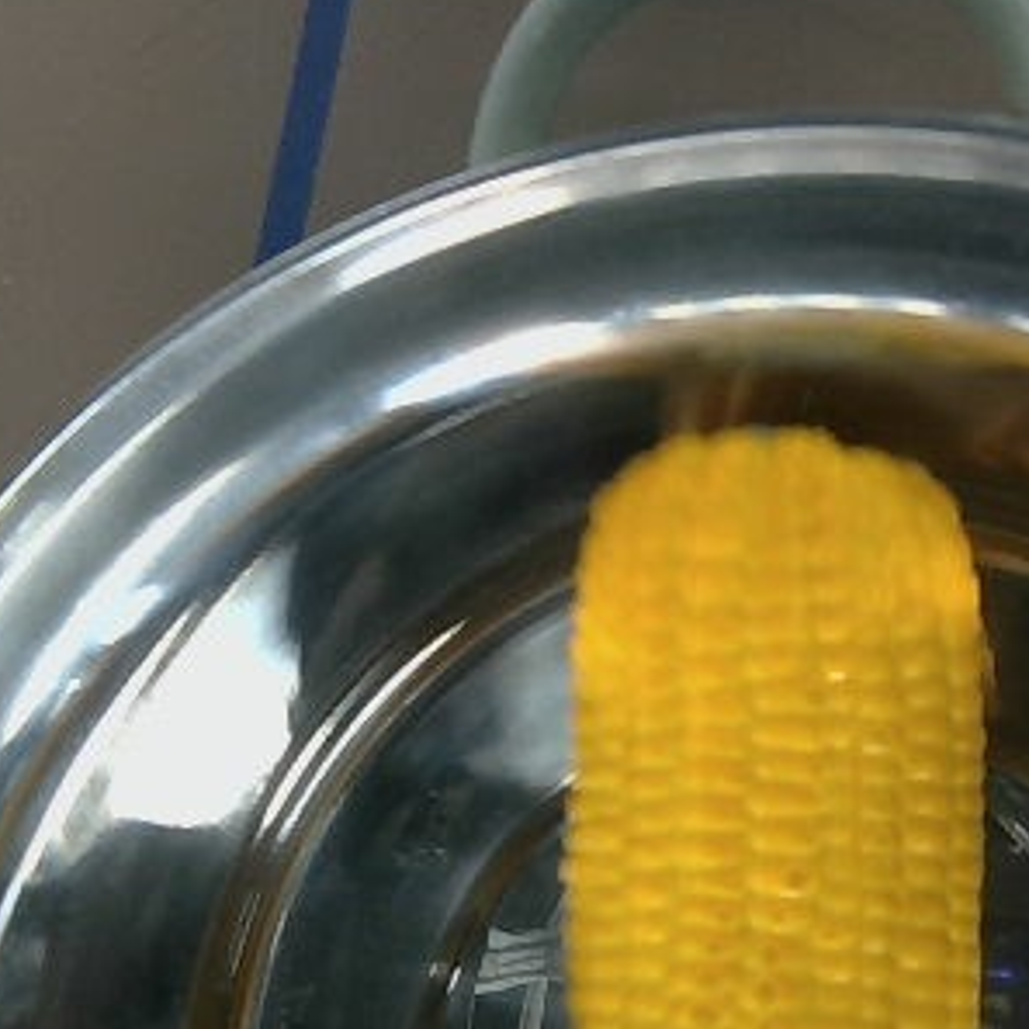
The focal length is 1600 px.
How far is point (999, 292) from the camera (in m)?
0.173
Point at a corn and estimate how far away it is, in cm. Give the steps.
Location: (777, 635)
Edge pixels: (570, 964), (979, 971)
Span in pixels = sqrt((979 - 570)**2 + (971 - 964)**2) = 409 px
Actual span ~ 5.1 cm
Distance = focal length * actual span / span in pixels = 1600 * 5.1 / 409 = 20.0 cm
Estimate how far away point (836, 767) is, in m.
0.196
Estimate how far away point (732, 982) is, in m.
0.195
